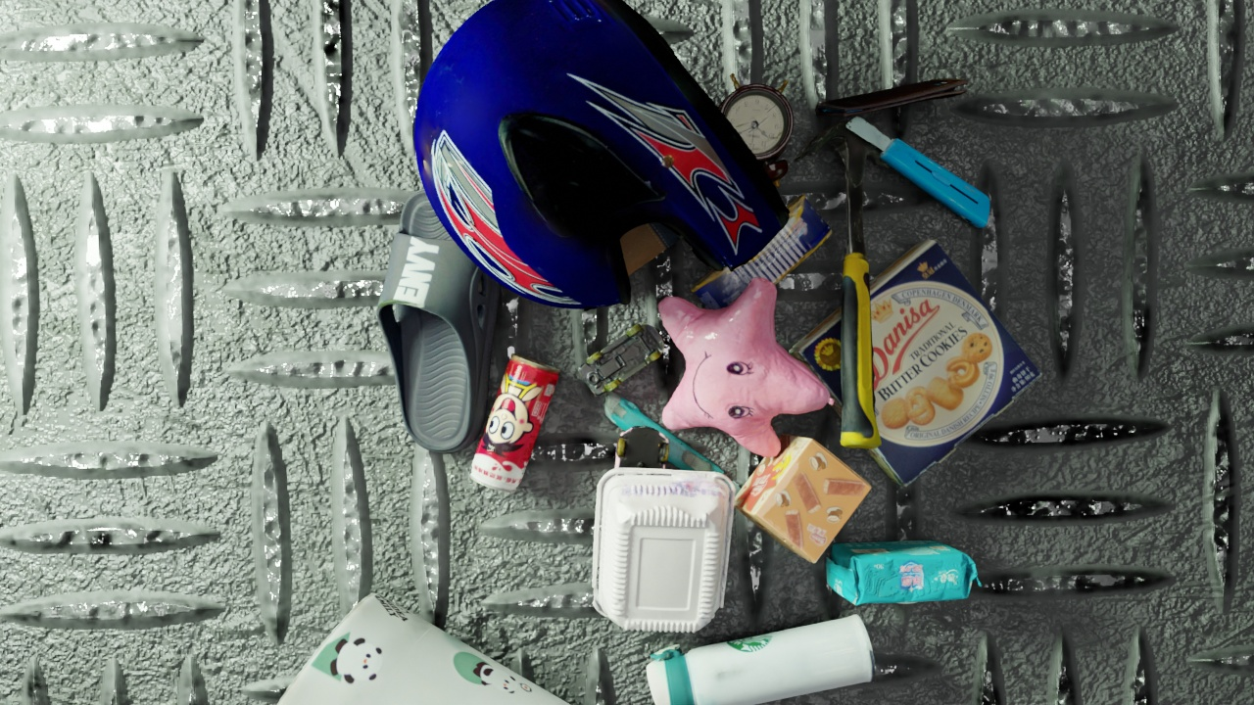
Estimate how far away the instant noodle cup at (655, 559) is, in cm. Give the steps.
Edges: (663, 468), (663, 632)
Actual span across the line of sight ≈ 16.1 cm
Span in the image = 632 - 468 = 164 px
Focal length ≈ 900 px
Depth = focal length · actual span / span in the image = 900 · 16.1 / 164 = 88.4 cm
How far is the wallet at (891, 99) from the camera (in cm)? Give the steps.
Edges: (817, 112), (967, 83)
Actual span across the line of sight ≈ 15.1 cm
Span in the image = √((967 - 817)² + (112 - 83)²) = 153 px
Depth = focal length · actual span / span in the image = 900 · 15.1 / 153 = 88.8 cm
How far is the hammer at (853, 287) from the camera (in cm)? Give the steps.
Edges: (833, 126), (849, 448)
Actual span across the line of sight ≈ 30.9 cm
Span in the image = √((849 - 833)² + (448 - 126)²) = 322 px
Depth = focal length · actual span / span in the image = 900 · 30.9 / 322 = 86.4 cm
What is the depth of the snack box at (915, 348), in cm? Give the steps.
Edges: (872, 279), (985, 423)
Actual span across the line of sight ≈ 18.7 cm
Span in the image = √((985 - 872)² + (423 - 279)²) = 183 px
Depth = focal length · actual span / span in the image = 900 · 18.7 / 183 = 92.0 cm
